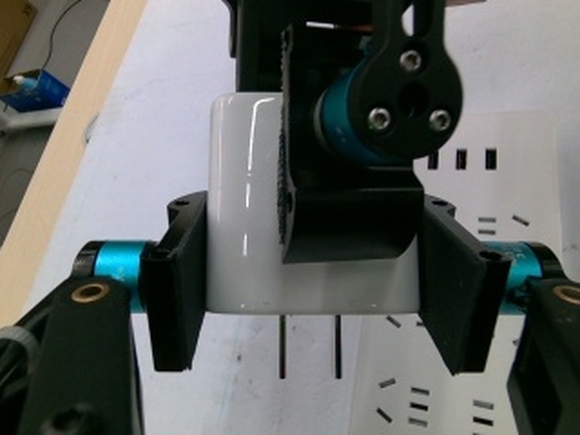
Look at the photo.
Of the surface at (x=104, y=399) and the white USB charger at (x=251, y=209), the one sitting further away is the white USB charger at (x=251, y=209).
